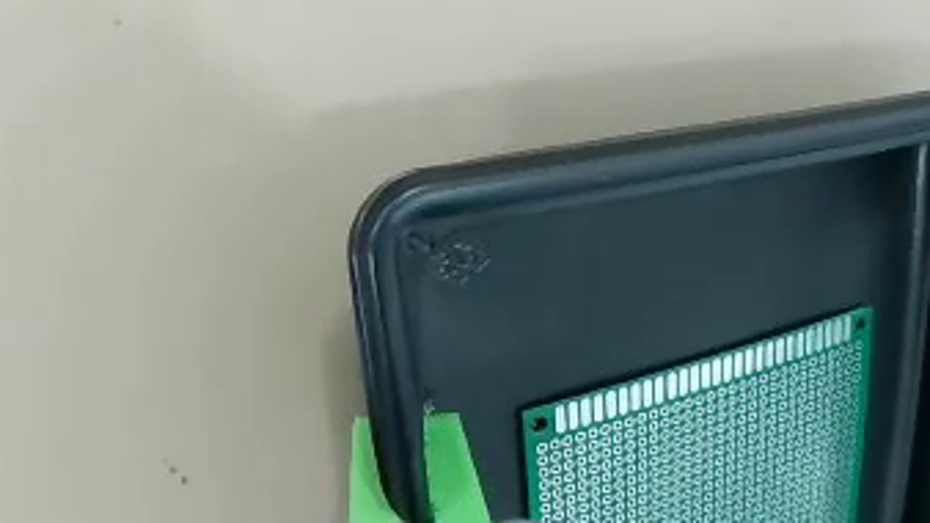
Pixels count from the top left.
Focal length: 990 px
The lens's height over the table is 14.1 cm.
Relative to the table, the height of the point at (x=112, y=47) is 0.0 cm.
